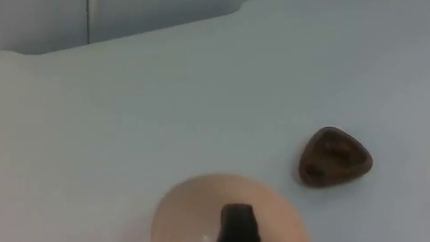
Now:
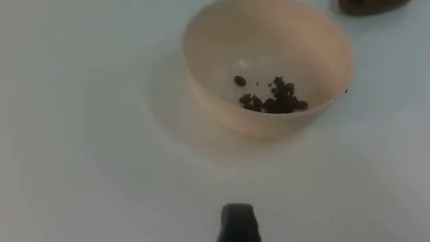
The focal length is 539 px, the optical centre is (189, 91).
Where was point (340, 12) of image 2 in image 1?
[301, 182]
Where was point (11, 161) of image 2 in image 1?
out of view
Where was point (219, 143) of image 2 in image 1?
out of view
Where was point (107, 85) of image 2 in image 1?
out of view
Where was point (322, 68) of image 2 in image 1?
out of view
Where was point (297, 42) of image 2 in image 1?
[260, 220]
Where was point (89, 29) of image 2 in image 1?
[62, 193]
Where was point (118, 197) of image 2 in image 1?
out of view
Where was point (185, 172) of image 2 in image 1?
out of view
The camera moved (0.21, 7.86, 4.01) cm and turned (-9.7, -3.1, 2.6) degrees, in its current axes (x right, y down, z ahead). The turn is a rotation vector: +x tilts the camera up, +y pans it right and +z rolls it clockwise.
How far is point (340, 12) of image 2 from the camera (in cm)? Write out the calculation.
Same point in image 1: (301, 182)
Lens distortion: small
Without the rotation = (301, 182) rotated by (9.7, 3.1, -2.6) degrees = (332, 85)
Parallax in y = 85 - 12 = 73 px
Pixels from centre = 85 - 91 = -6 px
Depth = (focal length * move down - pixels from centre * move ahead) / parallax = (539 * 7.86 - (-6) * 4.01) / 73 = (4236.54 - (-24.06)) / 73 = 4260.6 / 73 = 58.4 cm
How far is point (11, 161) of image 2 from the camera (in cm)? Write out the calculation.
Same point in image 1: out of view, so can't triangulate
Depth ≈ 44.7 cm
